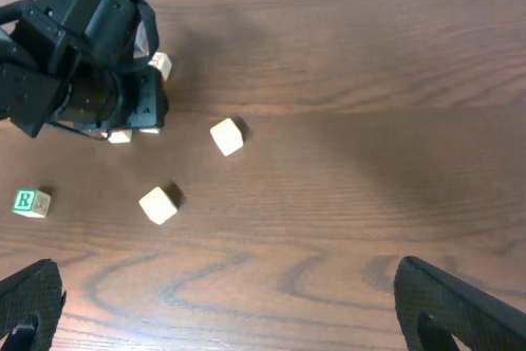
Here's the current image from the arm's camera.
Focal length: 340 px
Which direction, left or right, in the image should the cube at [158, 207] be carried to place it onto the block at [32, 199]?
Left.

After rotating the image 180 degrees, is the cube at [158, 207] on the right or left of the block at [32, 199]?
Left.

